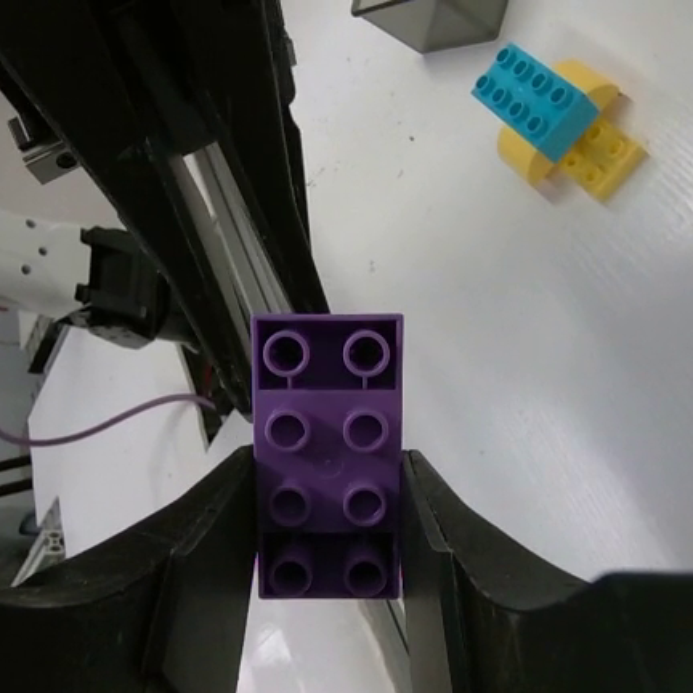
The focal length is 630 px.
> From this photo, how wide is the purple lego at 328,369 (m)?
Approx. 0.030 m
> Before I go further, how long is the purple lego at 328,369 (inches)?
Approx. 2.4 in
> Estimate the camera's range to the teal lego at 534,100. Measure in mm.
Approx. 308 mm
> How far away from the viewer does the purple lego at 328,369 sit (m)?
Approx. 0.129 m
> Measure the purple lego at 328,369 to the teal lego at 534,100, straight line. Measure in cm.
Approx. 24.3 cm
